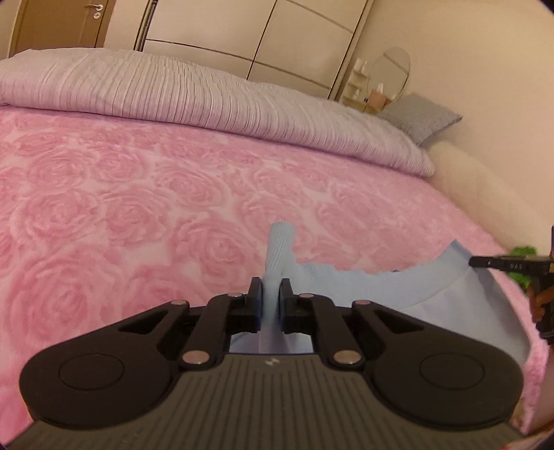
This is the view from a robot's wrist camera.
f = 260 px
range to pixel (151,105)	55.3 centimeters.
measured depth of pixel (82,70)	45.8 centimeters.
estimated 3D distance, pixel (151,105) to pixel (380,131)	91.9 centimeters.
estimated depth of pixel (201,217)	34.3 centimeters.
